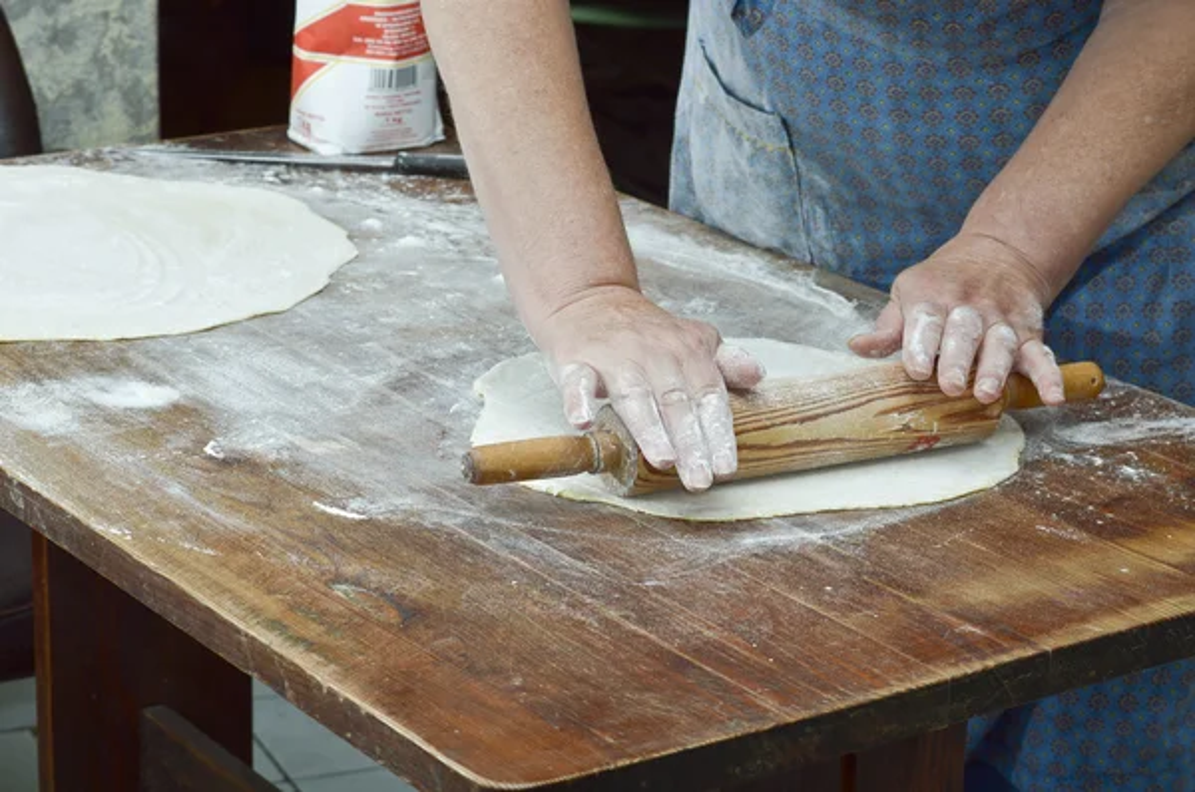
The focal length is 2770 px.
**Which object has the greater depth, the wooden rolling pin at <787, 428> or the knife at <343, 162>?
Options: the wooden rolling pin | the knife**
the knife

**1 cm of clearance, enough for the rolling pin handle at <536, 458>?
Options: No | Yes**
No

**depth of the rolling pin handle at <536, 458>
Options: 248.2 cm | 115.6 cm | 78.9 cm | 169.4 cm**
169.4 cm

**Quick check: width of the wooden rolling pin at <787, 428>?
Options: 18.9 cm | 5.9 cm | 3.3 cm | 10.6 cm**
5.9 cm

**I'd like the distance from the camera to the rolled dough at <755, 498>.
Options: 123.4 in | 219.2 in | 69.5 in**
69.5 in

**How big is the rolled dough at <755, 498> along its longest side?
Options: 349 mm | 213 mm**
349 mm

